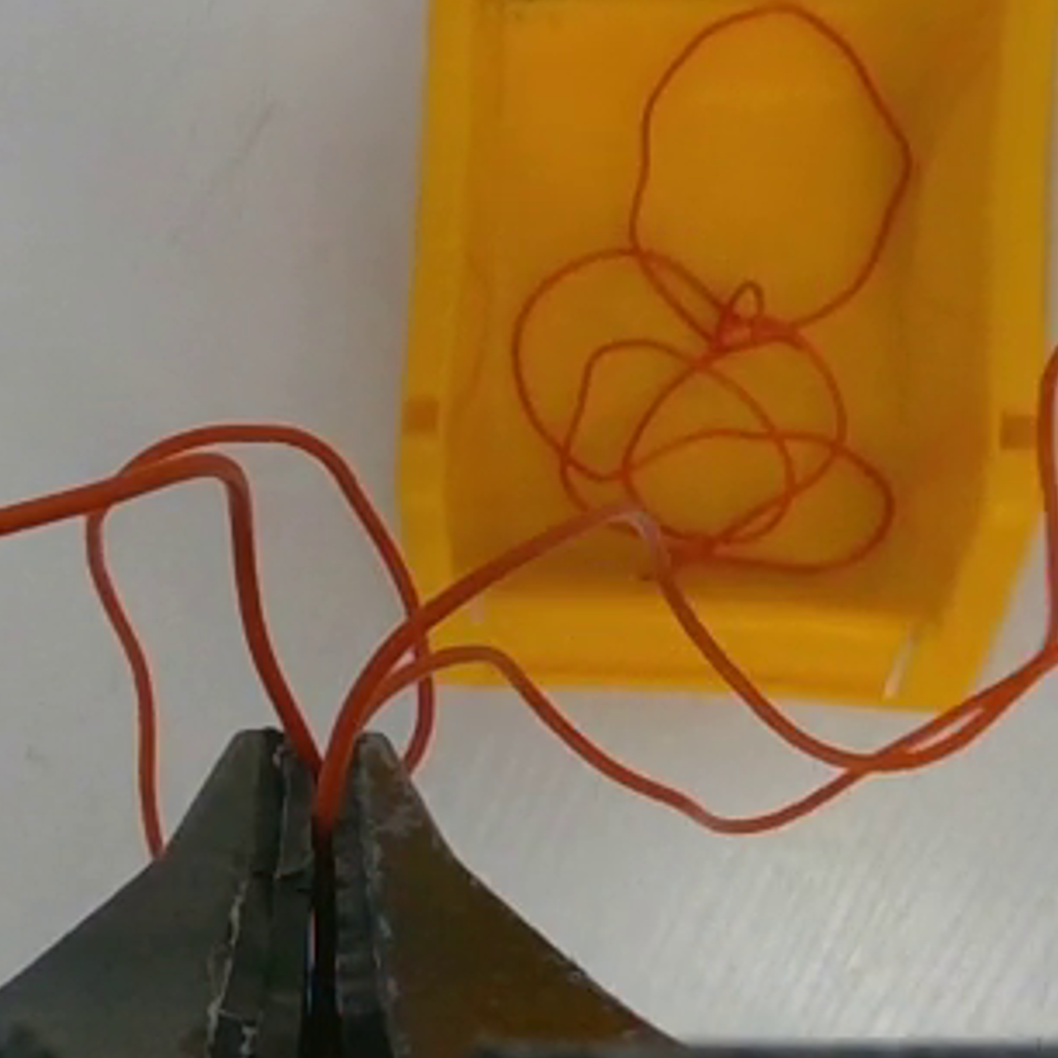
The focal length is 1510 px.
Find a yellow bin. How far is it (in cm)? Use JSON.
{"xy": [727, 326], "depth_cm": 35.9}
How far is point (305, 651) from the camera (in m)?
0.38
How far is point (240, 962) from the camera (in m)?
0.09
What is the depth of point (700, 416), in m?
0.36
